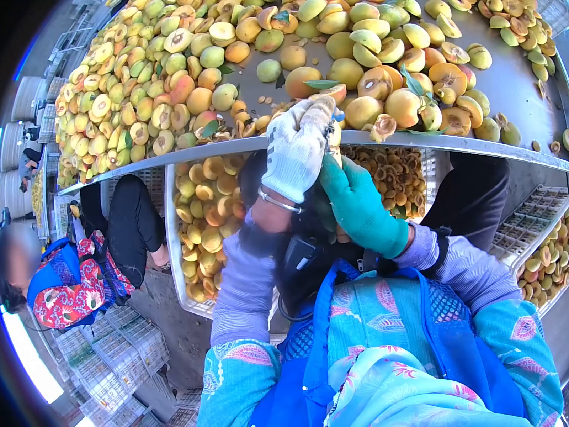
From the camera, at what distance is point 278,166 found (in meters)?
0.218

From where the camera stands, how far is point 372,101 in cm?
26.0

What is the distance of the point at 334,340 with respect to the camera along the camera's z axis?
0.199 metres

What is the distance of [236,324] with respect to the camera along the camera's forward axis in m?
0.255

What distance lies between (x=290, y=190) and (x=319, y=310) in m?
0.122

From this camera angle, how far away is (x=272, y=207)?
23.6 cm

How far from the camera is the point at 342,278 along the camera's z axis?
1.042ft

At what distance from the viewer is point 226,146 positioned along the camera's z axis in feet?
1.209

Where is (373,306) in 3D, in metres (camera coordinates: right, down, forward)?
(0.100, 0.109, 0.221)

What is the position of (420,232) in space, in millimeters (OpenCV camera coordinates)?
(152, 22, 210)

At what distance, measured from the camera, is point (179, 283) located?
26.39 inches

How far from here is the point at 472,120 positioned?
0.232m

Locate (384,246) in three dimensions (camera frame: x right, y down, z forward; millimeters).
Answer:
(105, 35, 213)

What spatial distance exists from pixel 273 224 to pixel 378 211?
115mm
